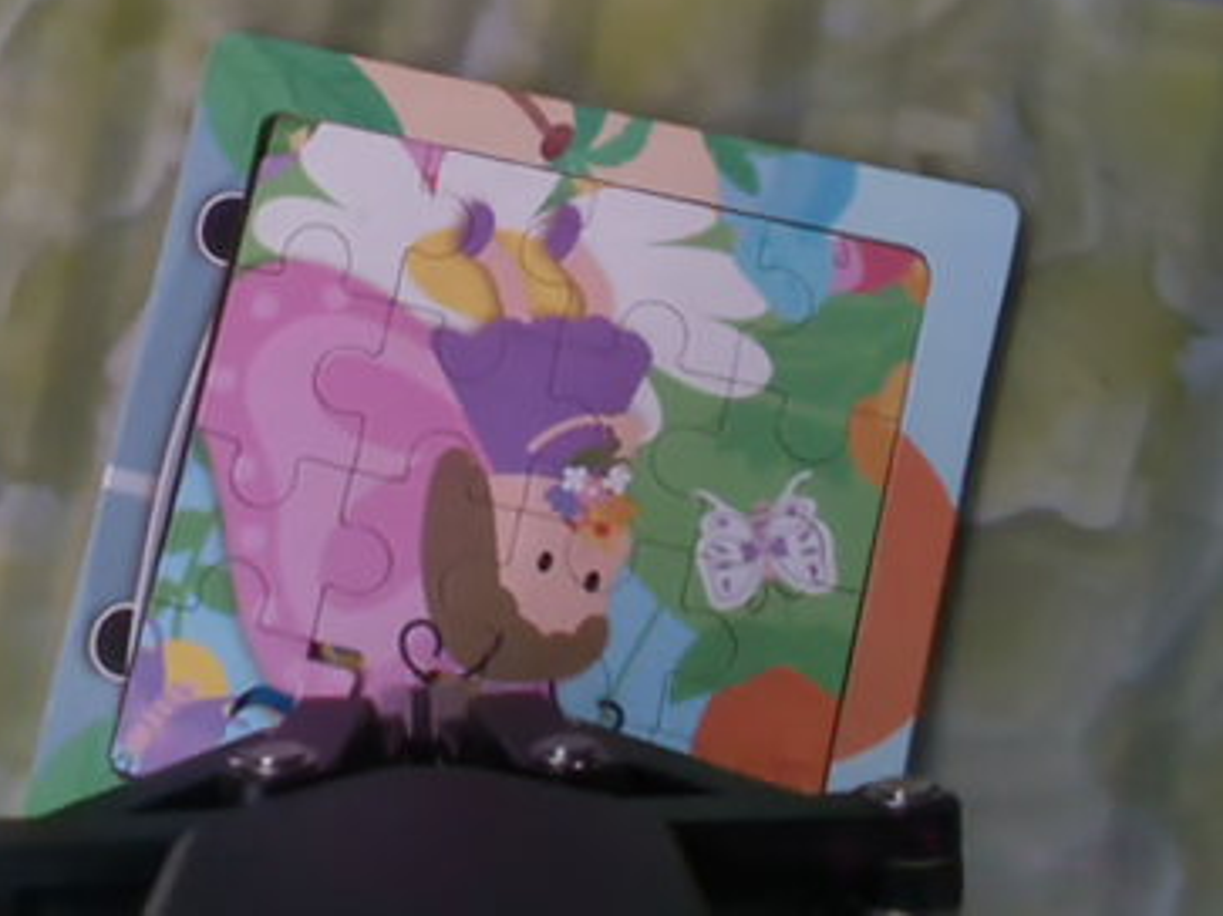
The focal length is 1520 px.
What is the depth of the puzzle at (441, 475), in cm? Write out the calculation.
Physical size ≈ 14.8 cm
Edge pixels: (128, 411), (943, 579)
Size in pixels = √((943 - 128)² + (579 - 411)²) = 832 px
Distance from the camera = focal length · physical size / size in pixels = 1520 · 14.8 / 832 = 27.0 cm
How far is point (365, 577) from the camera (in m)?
0.271
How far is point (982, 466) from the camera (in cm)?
27.2
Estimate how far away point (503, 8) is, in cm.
28.4
